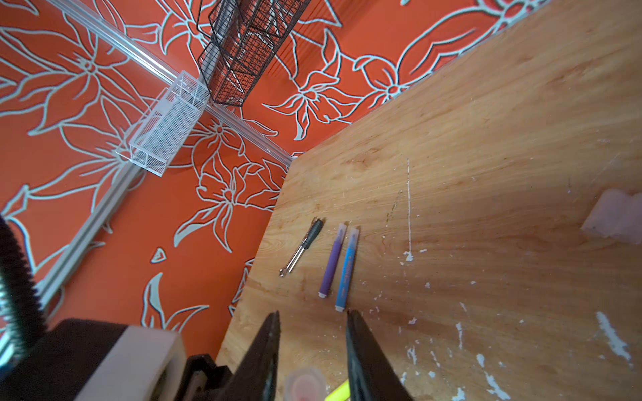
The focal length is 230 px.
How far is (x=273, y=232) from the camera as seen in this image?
2.413 feet

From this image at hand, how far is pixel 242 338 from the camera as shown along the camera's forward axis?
0.578 metres

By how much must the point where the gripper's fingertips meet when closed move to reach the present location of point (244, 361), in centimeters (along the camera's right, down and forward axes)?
(-2.0, -0.4, -2.7)

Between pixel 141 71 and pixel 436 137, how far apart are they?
0.858 m

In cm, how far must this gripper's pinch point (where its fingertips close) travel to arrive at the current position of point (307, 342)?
35.7

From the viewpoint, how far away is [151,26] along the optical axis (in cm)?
61.7

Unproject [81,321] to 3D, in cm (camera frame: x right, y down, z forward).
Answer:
(-9.1, 4.7, 8.7)

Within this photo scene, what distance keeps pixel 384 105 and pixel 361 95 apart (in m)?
0.081

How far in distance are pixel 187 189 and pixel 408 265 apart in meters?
0.681

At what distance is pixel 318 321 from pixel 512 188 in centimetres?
34.0

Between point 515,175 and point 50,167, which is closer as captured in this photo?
point 515,175

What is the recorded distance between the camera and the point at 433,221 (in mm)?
313

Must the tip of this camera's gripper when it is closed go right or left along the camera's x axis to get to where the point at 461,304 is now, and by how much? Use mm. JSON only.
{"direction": "right", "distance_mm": 161}

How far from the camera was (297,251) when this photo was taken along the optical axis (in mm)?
552

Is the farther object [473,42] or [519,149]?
[473,42]

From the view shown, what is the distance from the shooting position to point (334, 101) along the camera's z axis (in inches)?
25.28

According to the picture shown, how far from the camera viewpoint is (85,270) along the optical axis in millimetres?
553

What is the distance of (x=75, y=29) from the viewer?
0.627 meters

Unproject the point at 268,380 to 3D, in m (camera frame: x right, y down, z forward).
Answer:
(-0.014, 0.053, 0.068)

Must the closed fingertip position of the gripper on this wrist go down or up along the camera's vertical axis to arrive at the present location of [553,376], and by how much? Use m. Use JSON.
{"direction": "down", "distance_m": 0.082}

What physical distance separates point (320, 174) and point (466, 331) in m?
0.487

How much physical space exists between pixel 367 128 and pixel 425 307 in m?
0.411

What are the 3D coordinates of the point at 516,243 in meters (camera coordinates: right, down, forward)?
(0.209, 0.047, 0.230)

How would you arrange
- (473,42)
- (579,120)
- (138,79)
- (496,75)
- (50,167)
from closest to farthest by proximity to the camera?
(579,120), (496,75), (473,42), (50,167), (138,79)

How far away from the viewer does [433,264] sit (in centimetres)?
28.7

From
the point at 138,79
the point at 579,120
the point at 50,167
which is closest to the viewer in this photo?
the point at 579,120
